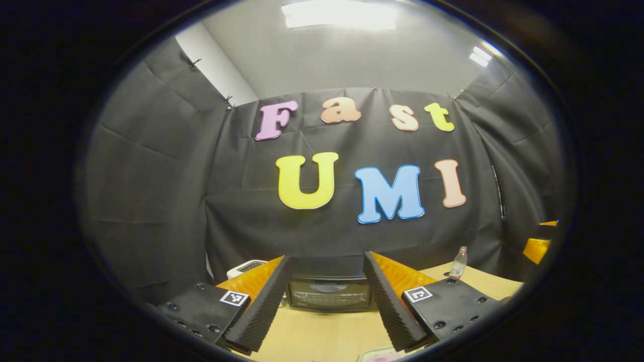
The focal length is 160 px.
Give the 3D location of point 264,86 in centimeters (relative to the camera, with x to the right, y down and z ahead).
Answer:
(-97.5, -190.5, 214.5)

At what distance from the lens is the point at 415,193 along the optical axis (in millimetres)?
767

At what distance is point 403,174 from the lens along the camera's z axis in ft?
2.652

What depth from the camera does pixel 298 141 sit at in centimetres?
96.5

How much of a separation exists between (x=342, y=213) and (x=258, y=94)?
9.192 ft

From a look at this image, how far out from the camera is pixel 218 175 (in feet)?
2.953

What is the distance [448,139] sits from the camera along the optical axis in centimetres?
80.9

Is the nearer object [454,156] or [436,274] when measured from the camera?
[436,274]

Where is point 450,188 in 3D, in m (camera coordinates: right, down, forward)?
(0.752, 0.031, 0.723)

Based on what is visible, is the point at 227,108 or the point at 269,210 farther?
the point at 227,108

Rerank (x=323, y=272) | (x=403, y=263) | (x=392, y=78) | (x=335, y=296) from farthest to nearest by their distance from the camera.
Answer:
1. (x=392, y=78)
2. (x=403, y=263)
3. (x=323, y=272)
4. (x=335, y=296)

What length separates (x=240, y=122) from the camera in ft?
3.550

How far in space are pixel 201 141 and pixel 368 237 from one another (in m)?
1.251

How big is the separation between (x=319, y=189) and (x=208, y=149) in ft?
2.780

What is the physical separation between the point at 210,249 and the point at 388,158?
127.6cm

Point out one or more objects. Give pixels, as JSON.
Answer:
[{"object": "pale wall", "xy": [217, 65]}]

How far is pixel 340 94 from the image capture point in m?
1.075

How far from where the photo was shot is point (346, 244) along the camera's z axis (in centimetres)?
75.7
